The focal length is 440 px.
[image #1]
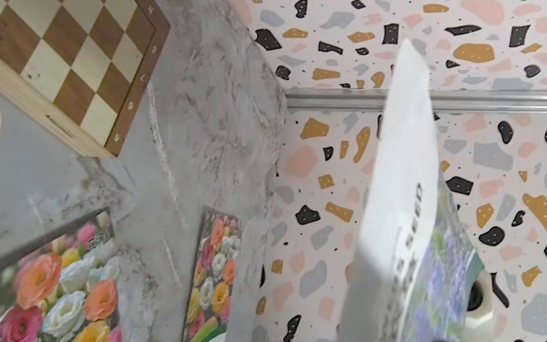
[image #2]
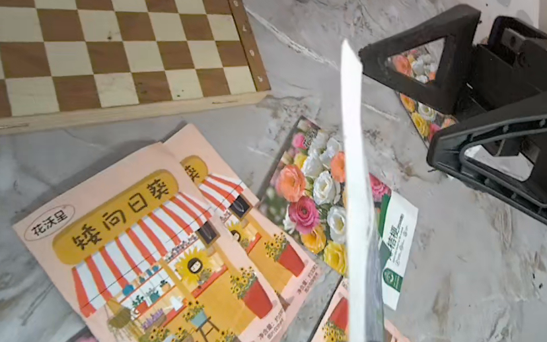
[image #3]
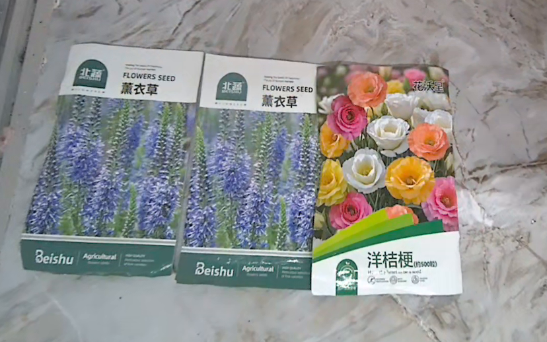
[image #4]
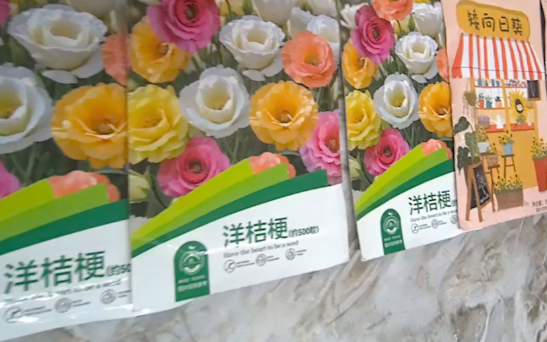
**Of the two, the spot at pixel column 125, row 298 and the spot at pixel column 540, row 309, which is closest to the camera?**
The spot at pixel column 125, row 298

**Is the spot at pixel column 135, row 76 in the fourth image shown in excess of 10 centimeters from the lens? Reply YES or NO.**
YES

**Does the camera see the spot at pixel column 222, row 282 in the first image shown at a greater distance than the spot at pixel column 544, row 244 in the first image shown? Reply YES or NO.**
NO

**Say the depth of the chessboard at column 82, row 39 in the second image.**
35.4 centimeters

